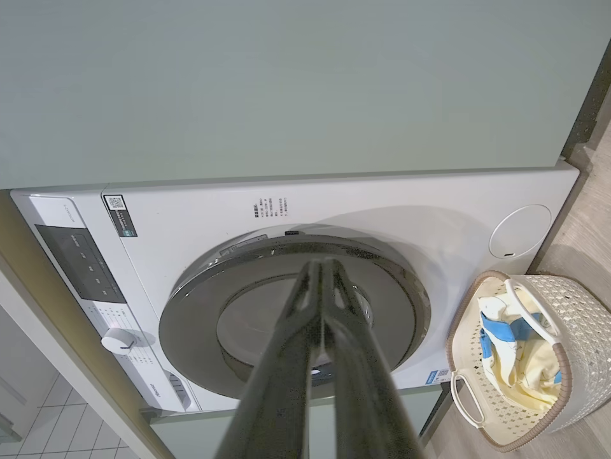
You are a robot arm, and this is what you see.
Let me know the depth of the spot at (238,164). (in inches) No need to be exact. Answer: 15
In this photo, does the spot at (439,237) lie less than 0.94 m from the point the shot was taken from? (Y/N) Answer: Y
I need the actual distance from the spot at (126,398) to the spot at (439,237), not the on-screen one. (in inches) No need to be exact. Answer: 30
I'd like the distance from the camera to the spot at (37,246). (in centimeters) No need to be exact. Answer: 48
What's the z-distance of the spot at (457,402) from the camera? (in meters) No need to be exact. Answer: 0.59
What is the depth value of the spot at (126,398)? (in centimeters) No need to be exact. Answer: 71
